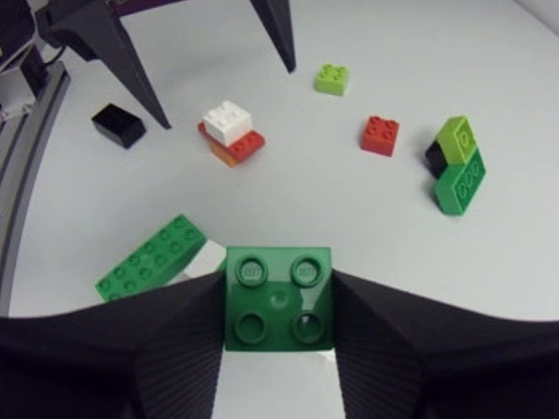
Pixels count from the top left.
Point (76, 166) has a depth from the camera of 36.0 cm.
Of point (479, 273) and point (424, 81), the more remote from the camera is point (424, 81).
Along the camera's viewing axis, point (352, 365) is 7.8 cm out.
The range from the camera to point (500, 121) is 36.3 cm.
In this image, the depth of point (534, 214) is roughly 29.0 cm.
Point (395, 146) has a depth from the camera of 34.7 cm.
